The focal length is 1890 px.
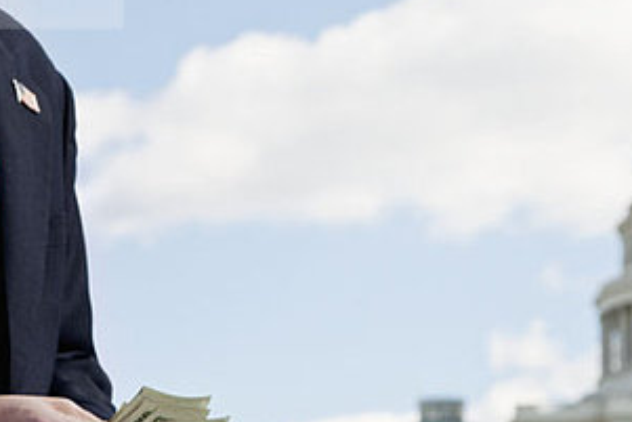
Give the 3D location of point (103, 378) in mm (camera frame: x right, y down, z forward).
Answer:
(-632, 502, 5668)

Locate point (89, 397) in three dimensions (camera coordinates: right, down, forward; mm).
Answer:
(-643, 531, 5385)

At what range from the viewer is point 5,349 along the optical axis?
5075 millimetres

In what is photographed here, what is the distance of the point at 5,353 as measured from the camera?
16.6 ft

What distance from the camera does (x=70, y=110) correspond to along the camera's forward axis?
6.02 meters

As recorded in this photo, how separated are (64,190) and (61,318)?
0.39 m

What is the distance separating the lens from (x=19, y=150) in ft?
17.7

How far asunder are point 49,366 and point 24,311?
0.22 m

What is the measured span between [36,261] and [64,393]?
41 centimetres

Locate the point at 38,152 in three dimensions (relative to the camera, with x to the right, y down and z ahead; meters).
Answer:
(-0.80, -0.17, 5.54)

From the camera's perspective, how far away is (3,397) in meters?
4.66

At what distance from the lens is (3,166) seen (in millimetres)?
5287

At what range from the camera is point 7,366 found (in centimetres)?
505

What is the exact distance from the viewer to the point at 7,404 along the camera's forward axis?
4595 millimetres

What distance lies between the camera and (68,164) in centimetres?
585
